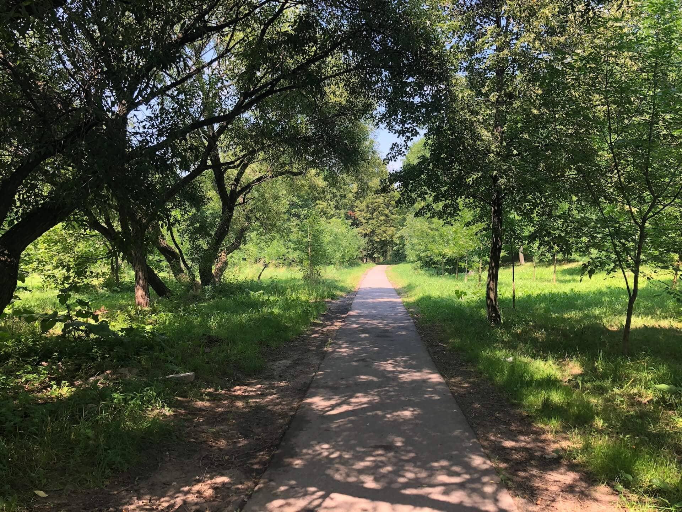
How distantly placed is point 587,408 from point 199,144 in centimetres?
784

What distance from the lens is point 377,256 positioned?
251 ft

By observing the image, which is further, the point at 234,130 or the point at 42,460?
the point at 234,130

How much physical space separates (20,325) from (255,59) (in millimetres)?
5940

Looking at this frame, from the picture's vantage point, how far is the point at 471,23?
873cm

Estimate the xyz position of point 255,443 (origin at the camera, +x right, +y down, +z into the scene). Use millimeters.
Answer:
(-865, 1901, 3891)

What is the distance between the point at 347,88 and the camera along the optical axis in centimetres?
843

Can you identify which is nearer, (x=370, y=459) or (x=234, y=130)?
(x=370, y=459)

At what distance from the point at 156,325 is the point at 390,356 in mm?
4621

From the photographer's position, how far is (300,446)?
374 centimetres

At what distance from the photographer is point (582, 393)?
4805mm

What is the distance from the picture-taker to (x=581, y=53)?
636 cm

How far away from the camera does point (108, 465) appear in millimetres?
3225

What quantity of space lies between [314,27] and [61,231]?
1044 centimetres

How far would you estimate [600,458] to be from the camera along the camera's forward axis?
3359 millimetres

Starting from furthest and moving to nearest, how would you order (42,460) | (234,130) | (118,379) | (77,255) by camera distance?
(77,255) → (234,130) → (118,379) → (42,460)

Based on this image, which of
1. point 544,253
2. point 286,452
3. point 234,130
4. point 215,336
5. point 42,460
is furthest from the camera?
point 234,130

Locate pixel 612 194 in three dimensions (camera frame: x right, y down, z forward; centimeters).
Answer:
(451, -102, 638)

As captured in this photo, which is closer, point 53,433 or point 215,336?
point 53,433

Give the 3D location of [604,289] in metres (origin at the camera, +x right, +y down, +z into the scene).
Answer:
(9.75, 1.24, 14.24)

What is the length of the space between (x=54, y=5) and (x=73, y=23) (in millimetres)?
501

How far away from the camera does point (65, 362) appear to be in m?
4.87

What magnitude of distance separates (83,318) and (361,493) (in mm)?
4497
